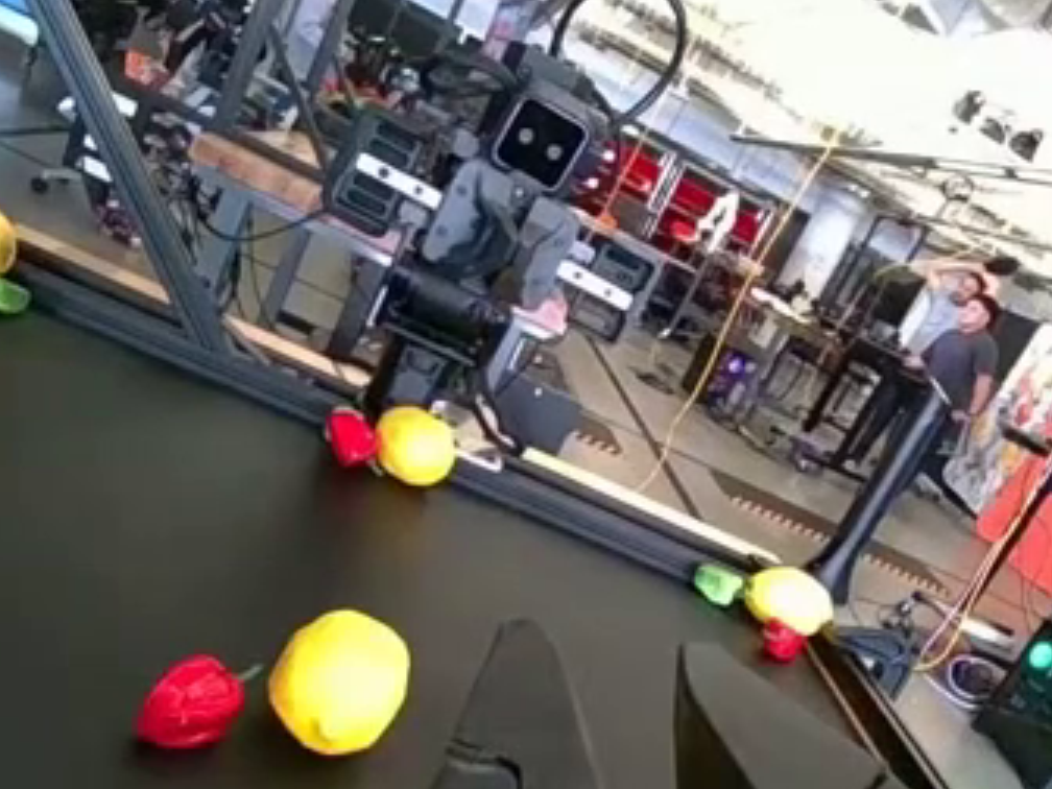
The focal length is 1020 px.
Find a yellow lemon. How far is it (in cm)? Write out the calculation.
Position in the image: (342, 665)
Opposite edges: (307, 747), (371, 618)
Size in pixels = √((371 - 307)² + (747 - 618)²) = 144 px
Physical size ≈ 5.7 cm
Distance = focal length · physical size / size in pixels = 1020 · 5.7 / 144 = 40.4 cm
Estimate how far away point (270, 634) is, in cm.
45.7
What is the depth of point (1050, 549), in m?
3.811
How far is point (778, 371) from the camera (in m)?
4.816
